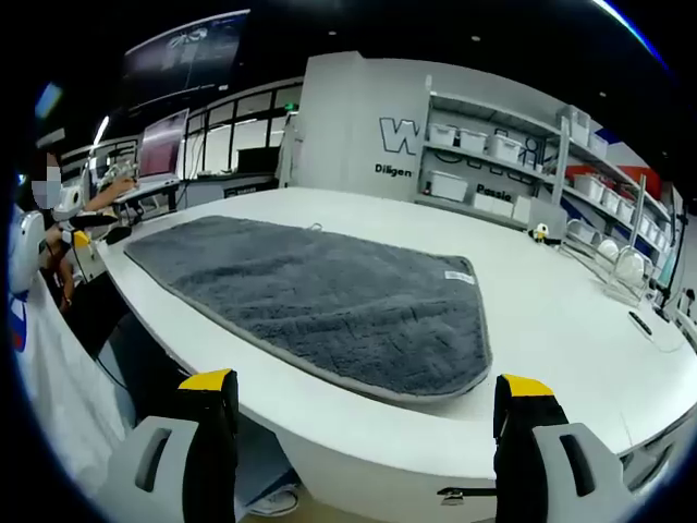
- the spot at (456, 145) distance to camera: 80.5in.
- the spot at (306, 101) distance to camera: 96.0in.
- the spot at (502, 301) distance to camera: 12.7in.
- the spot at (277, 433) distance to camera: 5.3in.
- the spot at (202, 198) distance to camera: 81.7in.
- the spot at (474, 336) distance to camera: 8.9in.
